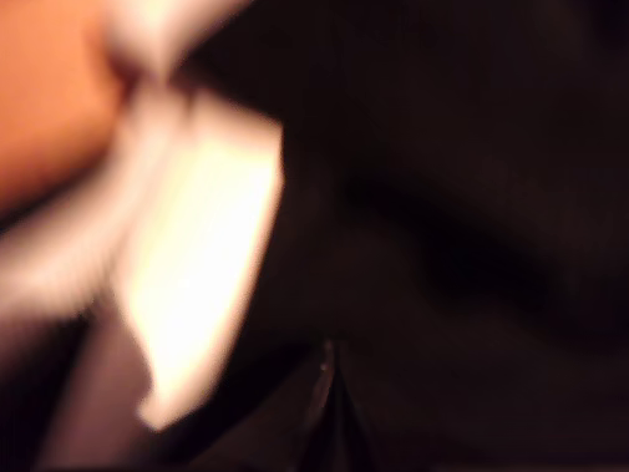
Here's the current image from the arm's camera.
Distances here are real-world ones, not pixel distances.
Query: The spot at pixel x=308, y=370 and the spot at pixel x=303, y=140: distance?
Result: About 85 mm
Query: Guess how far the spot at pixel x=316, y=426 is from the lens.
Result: About 99 mm
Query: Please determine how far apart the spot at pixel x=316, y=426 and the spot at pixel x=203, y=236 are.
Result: About 85 mm
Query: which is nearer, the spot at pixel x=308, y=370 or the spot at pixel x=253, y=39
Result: The spot at pixel x=308, y=370
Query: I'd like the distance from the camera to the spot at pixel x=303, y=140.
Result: About 176 mm
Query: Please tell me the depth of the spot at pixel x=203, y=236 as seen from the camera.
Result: About 169 mm
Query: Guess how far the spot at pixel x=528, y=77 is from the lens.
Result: About 186 mm
